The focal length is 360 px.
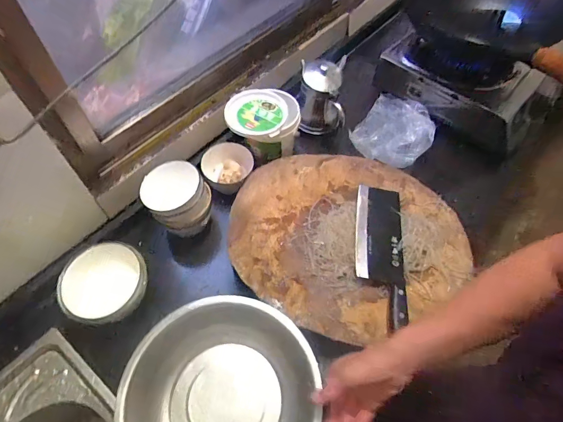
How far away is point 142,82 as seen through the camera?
86.2 cm

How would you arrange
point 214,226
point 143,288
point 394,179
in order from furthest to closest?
point 214,226 → point 394,179 → point 143,288

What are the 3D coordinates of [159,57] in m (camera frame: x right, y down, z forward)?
(-0.303, -0.380, 0.896)

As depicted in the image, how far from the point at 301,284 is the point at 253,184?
0.755 feet

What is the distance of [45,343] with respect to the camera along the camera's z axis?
61.4 cm

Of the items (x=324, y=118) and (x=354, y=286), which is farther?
(x=324, y=118)

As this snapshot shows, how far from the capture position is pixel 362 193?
67.9 centimetres

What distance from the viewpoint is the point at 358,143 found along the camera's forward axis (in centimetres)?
83.1

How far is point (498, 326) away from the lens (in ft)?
1.376

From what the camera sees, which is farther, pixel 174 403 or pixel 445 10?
pixel 445 10

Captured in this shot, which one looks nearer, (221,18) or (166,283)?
(166,283)

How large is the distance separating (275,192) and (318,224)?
0.369 feet

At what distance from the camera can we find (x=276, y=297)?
58.7cm

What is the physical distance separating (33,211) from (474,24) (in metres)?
1.063

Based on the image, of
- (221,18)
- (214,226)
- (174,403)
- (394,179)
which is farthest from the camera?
(221,18)

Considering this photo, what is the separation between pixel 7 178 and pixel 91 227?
0.508 feet

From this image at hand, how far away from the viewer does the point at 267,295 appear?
0.591 metres

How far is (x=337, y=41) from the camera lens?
3.209ft

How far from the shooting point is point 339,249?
0.621 metres

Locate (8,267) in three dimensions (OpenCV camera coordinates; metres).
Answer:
(-0.453, 0.095, 0.600)

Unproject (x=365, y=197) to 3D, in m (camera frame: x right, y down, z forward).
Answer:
(0.156, -0.025, 0.674)

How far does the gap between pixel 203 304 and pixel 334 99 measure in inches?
20.32

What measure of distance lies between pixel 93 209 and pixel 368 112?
0.630 m
